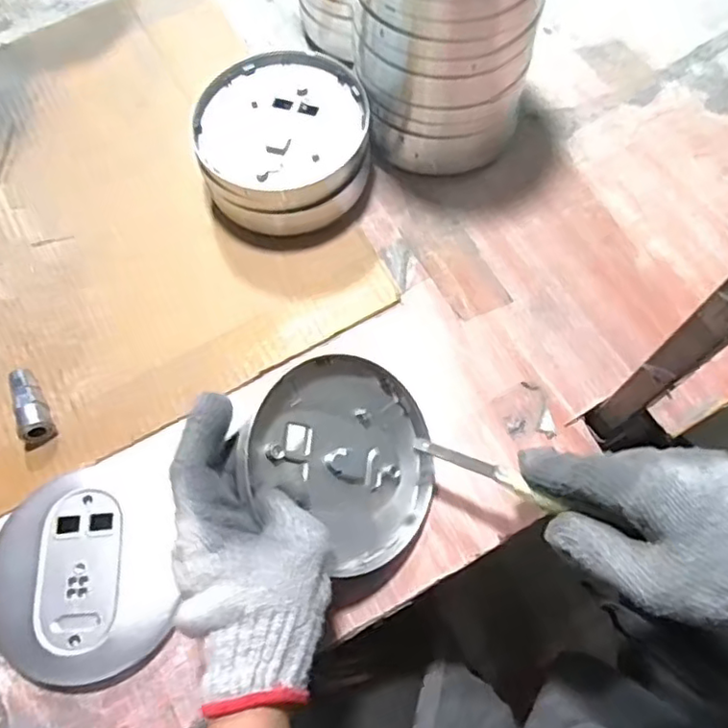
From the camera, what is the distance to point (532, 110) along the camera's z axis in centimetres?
55.3

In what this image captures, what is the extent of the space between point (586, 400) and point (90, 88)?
51.9 cm

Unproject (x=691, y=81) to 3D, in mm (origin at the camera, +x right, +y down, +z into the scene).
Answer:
(292, -252, 555)

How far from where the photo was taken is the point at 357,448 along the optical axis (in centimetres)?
42.1

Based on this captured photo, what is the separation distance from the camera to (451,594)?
1026mm

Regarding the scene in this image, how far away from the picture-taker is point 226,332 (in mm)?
488

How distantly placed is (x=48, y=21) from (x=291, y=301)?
0.398 meters

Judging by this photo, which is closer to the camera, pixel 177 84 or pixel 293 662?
pixel 293 662

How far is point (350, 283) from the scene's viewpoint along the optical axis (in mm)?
494

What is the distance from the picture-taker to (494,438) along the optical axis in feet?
1.453

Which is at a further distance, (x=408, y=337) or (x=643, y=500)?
(x=408, y=337)

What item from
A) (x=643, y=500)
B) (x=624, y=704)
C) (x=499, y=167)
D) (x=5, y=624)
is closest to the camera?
(x=643, y=500)

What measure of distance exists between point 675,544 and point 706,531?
0.050 ft

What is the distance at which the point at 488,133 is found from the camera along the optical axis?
0.514 m

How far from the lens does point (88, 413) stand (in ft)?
1.523

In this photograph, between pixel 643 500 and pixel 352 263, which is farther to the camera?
pixel 352 263

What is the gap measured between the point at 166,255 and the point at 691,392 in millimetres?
418

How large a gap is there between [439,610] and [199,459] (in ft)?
2.616

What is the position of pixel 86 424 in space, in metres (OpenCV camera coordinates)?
(-0.205, 0.044, 0.461)

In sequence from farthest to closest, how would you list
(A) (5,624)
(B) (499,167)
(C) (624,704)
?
(B) (499,167)
(C) (624,704)
(A) (5,624)

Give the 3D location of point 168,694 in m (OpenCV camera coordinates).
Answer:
(-0.124, 0.210, 0.394)

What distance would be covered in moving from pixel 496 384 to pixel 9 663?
1.233 feet

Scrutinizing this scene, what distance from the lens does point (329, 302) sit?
489mm
